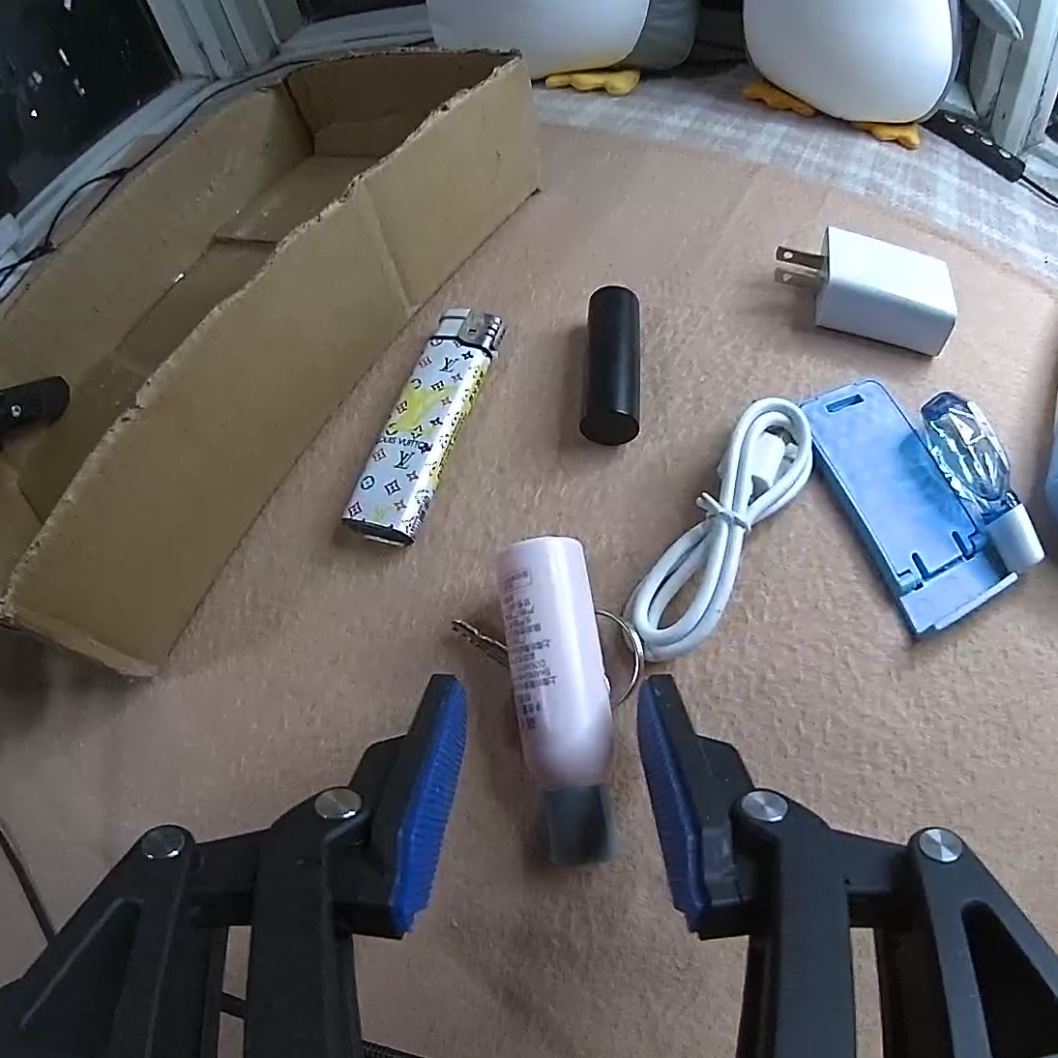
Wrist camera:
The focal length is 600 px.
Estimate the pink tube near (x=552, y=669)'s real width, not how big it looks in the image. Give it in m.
0.020 m
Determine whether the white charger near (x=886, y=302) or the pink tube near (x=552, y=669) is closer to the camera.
the pink tube
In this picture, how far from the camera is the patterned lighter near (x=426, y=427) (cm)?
16.7 cm
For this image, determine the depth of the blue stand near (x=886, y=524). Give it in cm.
14.3 cm
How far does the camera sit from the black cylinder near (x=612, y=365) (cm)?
16.3 cm
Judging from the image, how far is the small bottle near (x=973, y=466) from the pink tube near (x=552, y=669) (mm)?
126 mm
